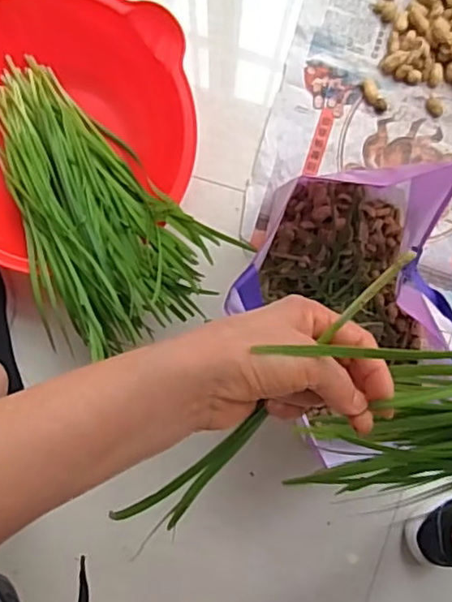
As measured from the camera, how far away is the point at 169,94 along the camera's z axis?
0.696 m

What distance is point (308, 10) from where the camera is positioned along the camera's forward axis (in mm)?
770

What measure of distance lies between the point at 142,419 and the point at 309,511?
53.6 centimetres

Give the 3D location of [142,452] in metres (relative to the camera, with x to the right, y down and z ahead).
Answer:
(-0.042, 0.077, 0.302)

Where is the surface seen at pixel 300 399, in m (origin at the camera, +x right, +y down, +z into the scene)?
(0.041, 0.056, 0.336)

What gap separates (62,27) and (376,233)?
1.363 feet

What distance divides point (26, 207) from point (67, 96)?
147 mm

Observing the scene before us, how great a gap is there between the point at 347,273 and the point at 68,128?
13.65 inches

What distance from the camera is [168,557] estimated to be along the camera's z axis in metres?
0.759

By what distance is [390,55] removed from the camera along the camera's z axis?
0.757 metres

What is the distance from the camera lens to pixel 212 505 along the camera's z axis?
0.755m

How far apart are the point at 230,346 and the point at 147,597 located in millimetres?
591

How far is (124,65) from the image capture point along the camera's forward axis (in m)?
0.712

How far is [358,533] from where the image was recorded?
0.763 m

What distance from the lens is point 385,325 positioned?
0.696m

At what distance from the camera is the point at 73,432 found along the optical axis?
0.277m

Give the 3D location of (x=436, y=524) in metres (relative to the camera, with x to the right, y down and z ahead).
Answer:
(0.249, 0.267, 0.703)

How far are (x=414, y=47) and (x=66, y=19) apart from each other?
1.287 feet
